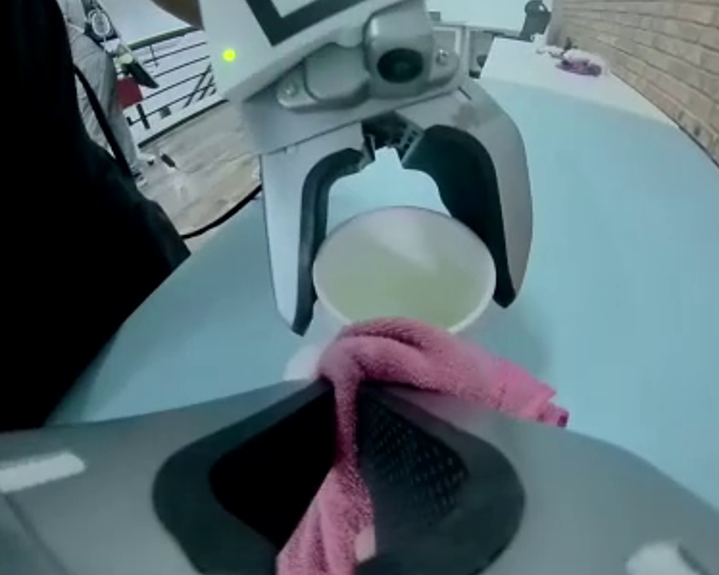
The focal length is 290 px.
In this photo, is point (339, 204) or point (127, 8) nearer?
point (339, 204)

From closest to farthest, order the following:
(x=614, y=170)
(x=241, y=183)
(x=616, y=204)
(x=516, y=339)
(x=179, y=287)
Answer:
(x=516, y=339)
(x=179, y=287)
(x=616, y=204)
(x=614, y=170)
(x=241, y=183)

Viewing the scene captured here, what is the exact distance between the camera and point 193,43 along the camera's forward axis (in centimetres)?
271.9

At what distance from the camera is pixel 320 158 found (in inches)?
4.32

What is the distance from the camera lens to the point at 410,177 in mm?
335

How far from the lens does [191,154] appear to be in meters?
2.289

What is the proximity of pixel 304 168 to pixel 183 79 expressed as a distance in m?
4.359

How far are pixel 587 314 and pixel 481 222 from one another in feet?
0.539

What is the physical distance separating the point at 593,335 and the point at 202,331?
304mm

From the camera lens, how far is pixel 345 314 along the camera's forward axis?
4.61 inches

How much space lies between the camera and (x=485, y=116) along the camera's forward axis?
4.07 inches

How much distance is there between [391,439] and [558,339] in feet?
0.581

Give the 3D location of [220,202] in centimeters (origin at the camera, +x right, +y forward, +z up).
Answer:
(-92.2, 174.8, 53.8)

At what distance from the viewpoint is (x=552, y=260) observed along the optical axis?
0.244 m

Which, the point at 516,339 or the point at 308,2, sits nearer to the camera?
the point at 308,2

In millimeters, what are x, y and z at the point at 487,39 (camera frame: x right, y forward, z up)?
(1682, 2729, 3074)

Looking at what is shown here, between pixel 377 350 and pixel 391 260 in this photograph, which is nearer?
pixel 377 350

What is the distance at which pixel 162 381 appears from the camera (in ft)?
0.620

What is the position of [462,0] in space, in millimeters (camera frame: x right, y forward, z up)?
(1386, 2557, 3601)

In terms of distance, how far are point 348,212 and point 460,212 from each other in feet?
0.561

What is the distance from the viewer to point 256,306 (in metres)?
0.228

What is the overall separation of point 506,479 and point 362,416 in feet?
0.198

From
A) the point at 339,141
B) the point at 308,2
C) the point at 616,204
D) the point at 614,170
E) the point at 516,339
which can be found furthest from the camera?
the point at 614,170
